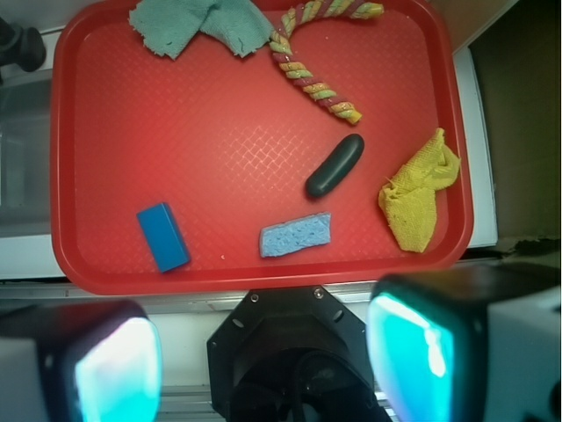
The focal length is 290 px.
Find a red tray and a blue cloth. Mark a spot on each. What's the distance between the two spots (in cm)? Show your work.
Red tray: pixel (219, 176), depth: about 27.3 cm
Blue cloth: pixel (198, 22), depth: about 27.3 cm
Gap across the image: about 15.4 cm
Depth gap = 27.3 - 27.3 = 0.0 cm
Straight-line distance = sqrt(gap across the image^2 + depth gap^2) = sqrt(15.4^2 + 0.0^2) = 15.4 cm
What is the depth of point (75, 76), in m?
0.272
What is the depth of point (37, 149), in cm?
27.3
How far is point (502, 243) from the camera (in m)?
0.286
